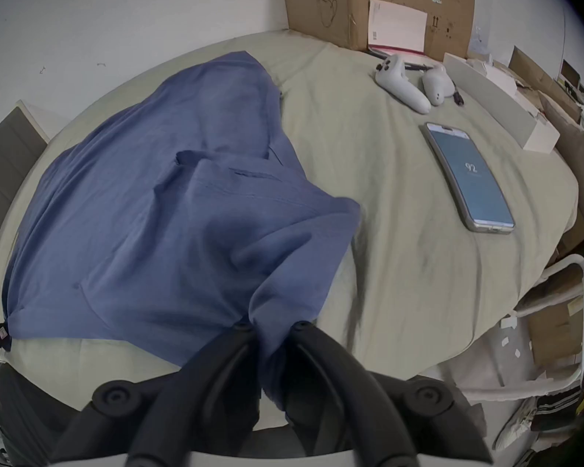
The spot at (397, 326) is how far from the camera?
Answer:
112 mm
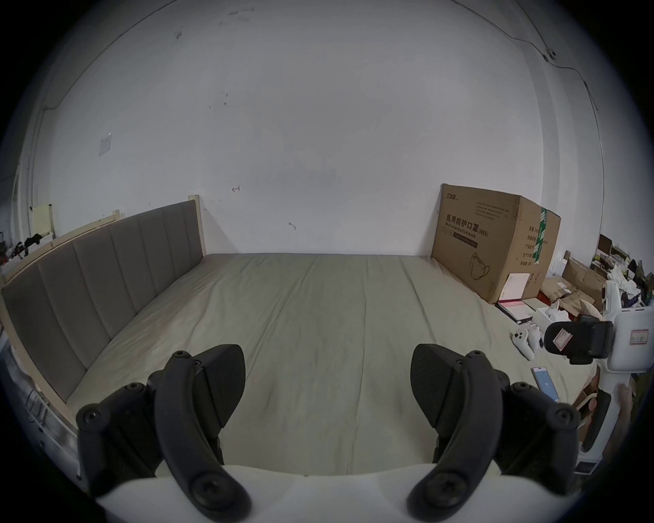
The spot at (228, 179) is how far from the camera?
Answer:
959 mm
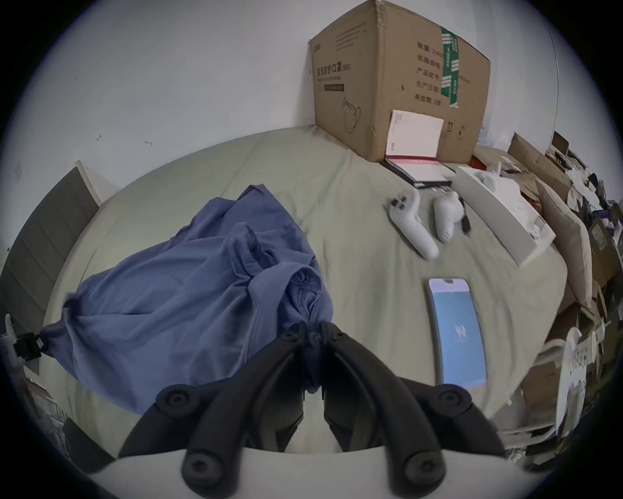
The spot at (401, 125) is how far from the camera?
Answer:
397 mm
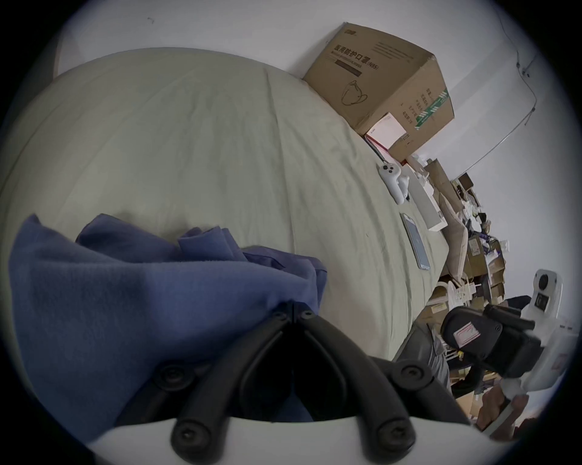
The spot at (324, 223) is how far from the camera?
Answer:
198 mm
